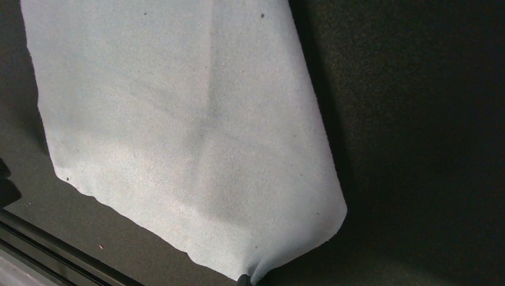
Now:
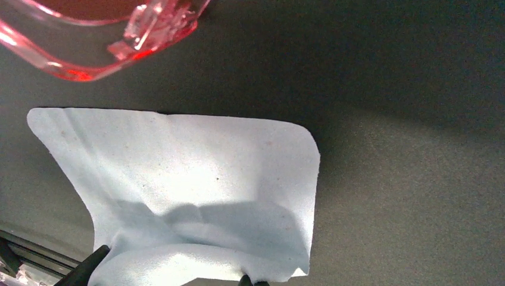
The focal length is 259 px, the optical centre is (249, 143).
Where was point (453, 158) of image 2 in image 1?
out of view
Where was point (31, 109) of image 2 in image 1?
out of view
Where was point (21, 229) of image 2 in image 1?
out of view
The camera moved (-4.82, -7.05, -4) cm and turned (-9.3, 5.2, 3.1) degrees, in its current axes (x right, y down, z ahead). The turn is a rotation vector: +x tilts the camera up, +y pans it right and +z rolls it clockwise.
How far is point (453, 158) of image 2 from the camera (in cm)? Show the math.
Same point in image 1: out of view, so can't triangulate
Depth ≈ 7.5 cm
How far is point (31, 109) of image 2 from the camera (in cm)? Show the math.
Same point in image 1: out of view, so can't triangulate
Depth ≈ 12.3 cm
